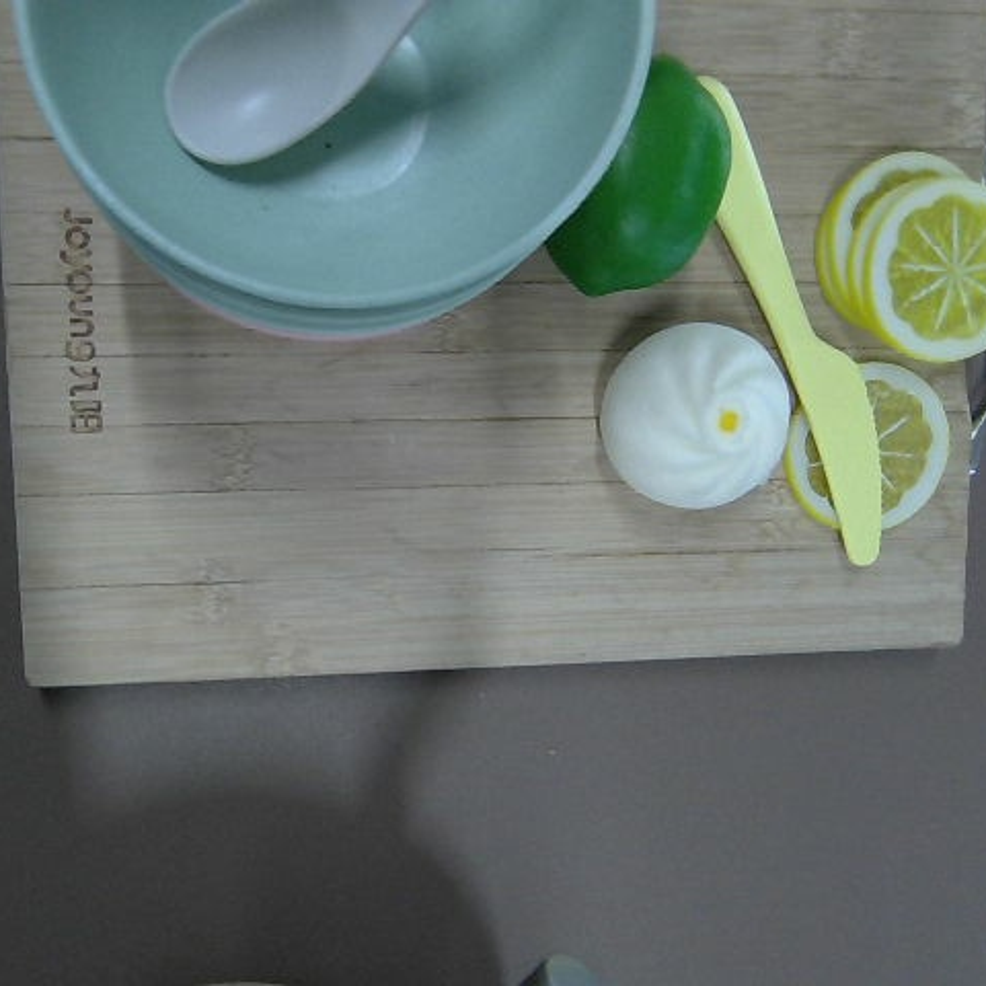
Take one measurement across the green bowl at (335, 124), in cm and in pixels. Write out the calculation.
True size: about 11.1 cm
Edges: (74, 168), (602, 168)
Size in the image = 602 - 74 = 528 px
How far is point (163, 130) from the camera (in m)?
0.238
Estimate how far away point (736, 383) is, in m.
0.293
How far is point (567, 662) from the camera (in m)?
0.333
